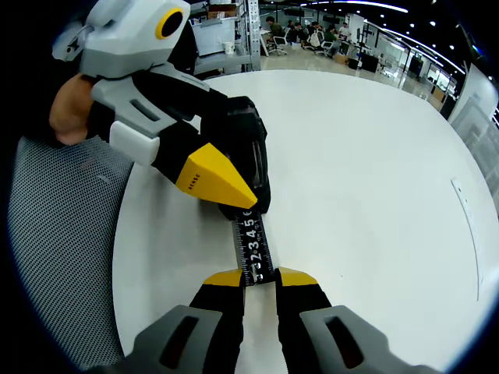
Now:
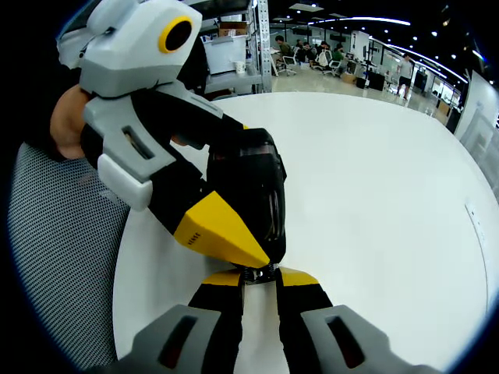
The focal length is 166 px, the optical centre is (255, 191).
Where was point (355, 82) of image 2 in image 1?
[347, 63]
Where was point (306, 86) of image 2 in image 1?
[296, 65]
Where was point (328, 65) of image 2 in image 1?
[320, 45]
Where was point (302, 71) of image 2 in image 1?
[293, 51]
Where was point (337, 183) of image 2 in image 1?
[321, 151]
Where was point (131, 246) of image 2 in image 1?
[130, 219]
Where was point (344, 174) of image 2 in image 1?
[327, 143]
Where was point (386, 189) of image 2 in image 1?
[369, 158]
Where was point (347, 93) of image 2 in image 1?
[338, 72]
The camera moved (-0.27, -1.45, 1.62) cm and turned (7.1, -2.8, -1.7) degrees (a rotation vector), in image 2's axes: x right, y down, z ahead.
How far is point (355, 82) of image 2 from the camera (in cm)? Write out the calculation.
Same point in image 1: (347, 63)
Lens distortion: too large to triangulate
Estimated depth ~ 271.4 cm
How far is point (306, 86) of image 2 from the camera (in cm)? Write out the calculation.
Same point in image 1: (296, 65)
Lens distortion: too large to triangulate
Estimated depth ~ 249.0 cm
